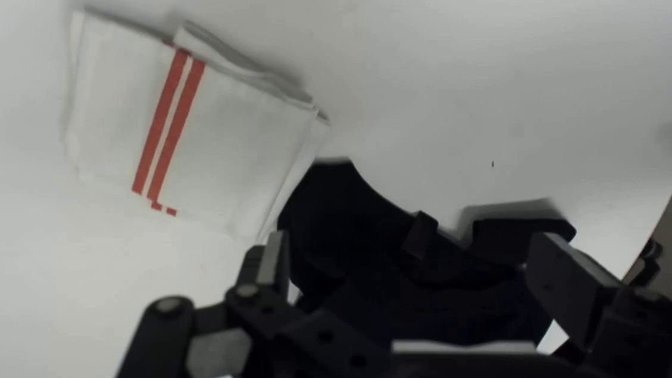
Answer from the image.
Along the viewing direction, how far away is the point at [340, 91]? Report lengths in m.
Around 0.353 m

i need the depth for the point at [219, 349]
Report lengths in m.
Around 0.110 m

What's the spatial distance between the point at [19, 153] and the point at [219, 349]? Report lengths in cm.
Around 38.5 cm

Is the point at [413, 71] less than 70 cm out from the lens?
Yes

